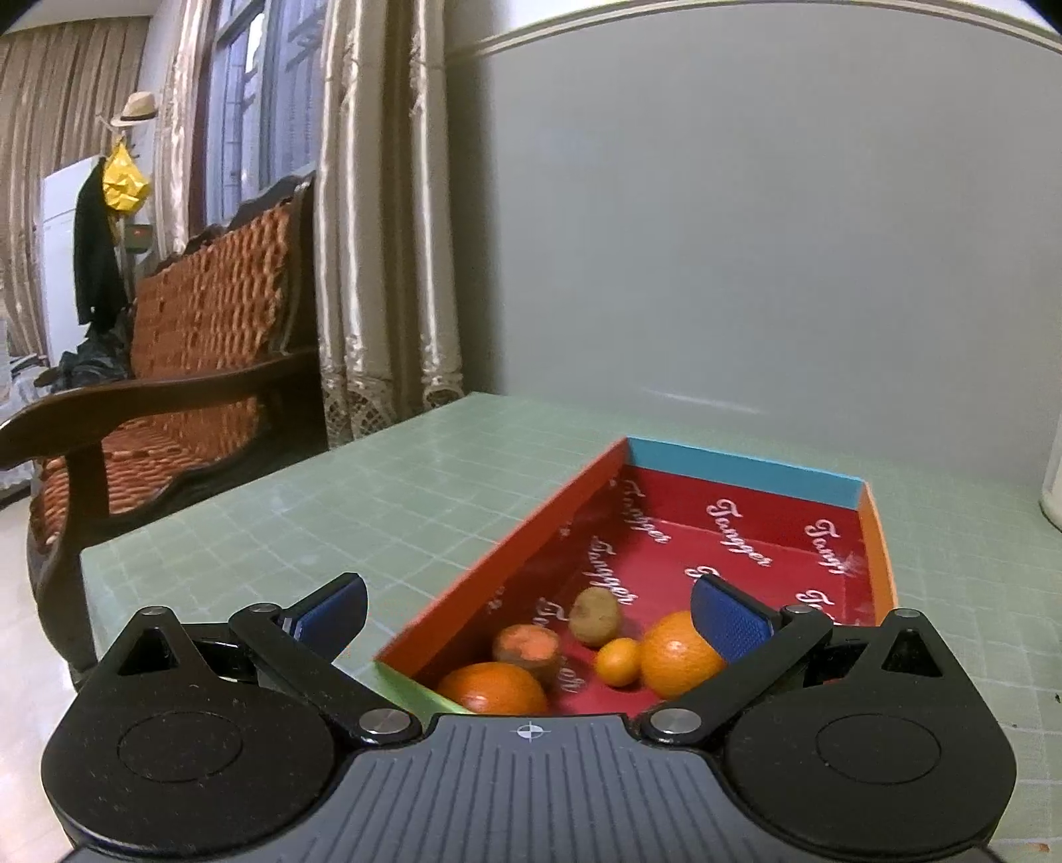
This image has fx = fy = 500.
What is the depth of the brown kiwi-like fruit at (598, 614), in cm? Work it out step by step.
True size ≈ 2.4 cm
Edge pixels: (570, 631), (617, 603)
Size in pixels = √((617 − 570)² + (631 − 603)²) = 55 px
Distance from the camera = focal length × true size / size in pixels = 500 × 2.4 / 55 = 21.8 cm
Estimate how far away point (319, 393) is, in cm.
71.1
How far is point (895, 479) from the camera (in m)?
0.368
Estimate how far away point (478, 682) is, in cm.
15.2
